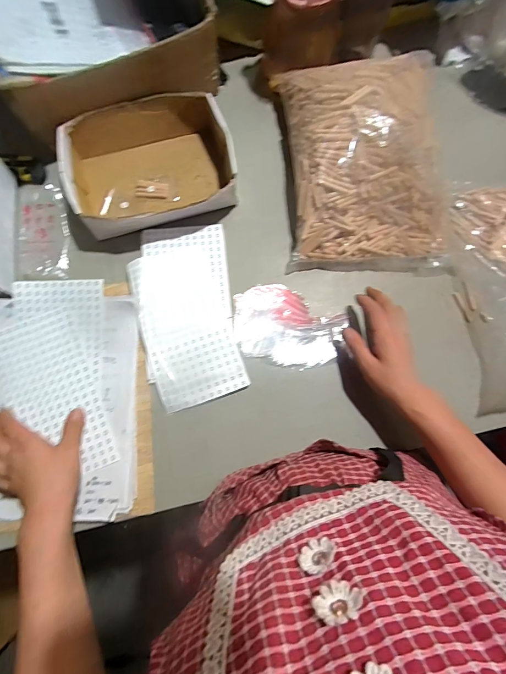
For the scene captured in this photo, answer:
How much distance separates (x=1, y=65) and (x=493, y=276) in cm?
72.1

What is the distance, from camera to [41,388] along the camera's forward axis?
459 millimetres

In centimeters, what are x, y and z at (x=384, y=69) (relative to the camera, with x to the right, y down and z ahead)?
(20.5, -41.6, 51.9)

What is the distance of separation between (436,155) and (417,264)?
0.524ft

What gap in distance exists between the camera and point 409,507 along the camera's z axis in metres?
0.236

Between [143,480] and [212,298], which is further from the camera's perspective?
[212,298]

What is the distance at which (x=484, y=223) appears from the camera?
1.805 feet

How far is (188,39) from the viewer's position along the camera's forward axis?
48.8 centimetres

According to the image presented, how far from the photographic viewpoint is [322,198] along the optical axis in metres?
0.488

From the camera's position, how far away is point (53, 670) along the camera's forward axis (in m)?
0.295

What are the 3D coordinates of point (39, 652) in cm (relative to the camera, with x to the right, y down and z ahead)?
(-18.9, 28.1, 29.7)

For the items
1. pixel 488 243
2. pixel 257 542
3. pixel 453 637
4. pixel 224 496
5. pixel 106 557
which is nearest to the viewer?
pixel 453 637

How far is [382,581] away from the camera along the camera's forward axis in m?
0.197

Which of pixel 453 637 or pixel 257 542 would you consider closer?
pixel 453 637

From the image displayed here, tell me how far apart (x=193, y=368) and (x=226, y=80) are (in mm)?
532

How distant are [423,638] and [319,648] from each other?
5.3 centimetres

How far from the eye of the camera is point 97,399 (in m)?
0.463

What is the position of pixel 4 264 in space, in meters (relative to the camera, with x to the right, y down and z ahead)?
(-0.357, -0.104, 0.481)

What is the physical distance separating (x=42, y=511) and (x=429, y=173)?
0.669 m

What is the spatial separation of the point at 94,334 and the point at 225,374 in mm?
196

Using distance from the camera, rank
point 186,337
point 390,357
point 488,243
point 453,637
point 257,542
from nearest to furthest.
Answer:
point 453,637 → point 257,542 → point 390,357 → point 186,337 → point 488,243

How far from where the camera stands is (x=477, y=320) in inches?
20.58

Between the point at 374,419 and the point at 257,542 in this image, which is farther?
the point at 374,419
